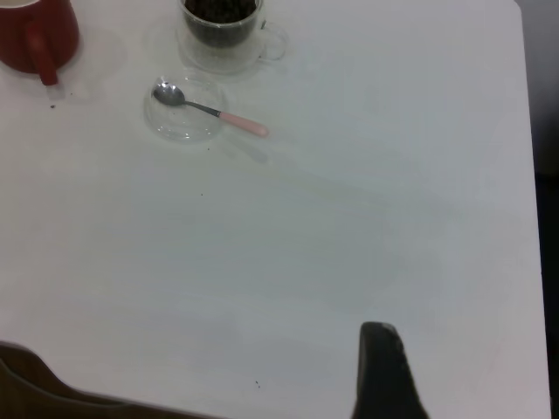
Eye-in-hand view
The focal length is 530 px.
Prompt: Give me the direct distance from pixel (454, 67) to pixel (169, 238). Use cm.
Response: Looks like 39.5 cm.

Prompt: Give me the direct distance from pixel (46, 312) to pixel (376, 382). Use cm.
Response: Looks like 42.0 cm.

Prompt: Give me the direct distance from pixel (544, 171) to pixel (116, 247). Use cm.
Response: Looks like 81.5 cm.

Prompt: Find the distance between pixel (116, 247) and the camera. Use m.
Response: It's roughly 0.489 m from the lens.

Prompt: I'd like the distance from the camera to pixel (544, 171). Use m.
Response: I'd estimate 0.983 m.

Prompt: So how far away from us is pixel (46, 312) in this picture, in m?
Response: I'd estimate 0.456 m.

